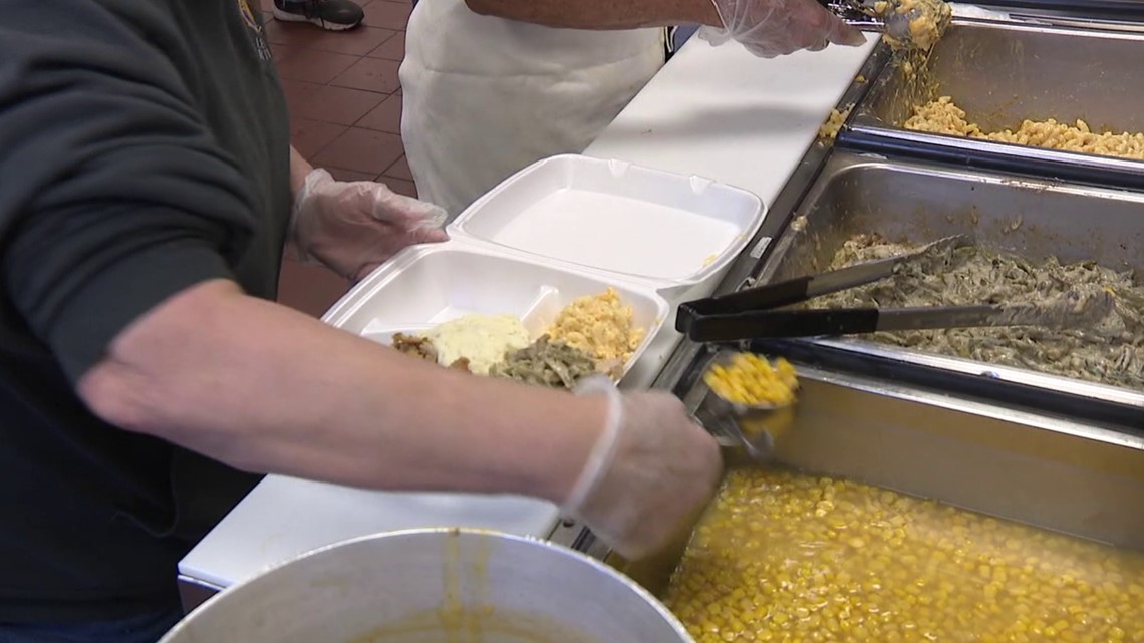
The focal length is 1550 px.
Tell me how far into the scene the open container lid at (617, 219) sits, measured from the camera. Measure in centimeters.
128.0 centimetres
Tell me how far into the scene the black handled tongs sits, measured from the camera. Measure in centimeters.
111.6 centimetres
Tell me how far into the scene the silver serving utensil at (746, 421) sits, measured from the camera. Measure in centimeters.
109.5 centimetres
Tell me how far into the scene the plastic glove at (643, 471) sits, measured from the camera. Measure in centimeters.
89.6 centimetres
Tell me how far into the scene the white styrofoam container at (556, 269) sits, measured from the camera. Measure in centimeters.
116.5 centimetres
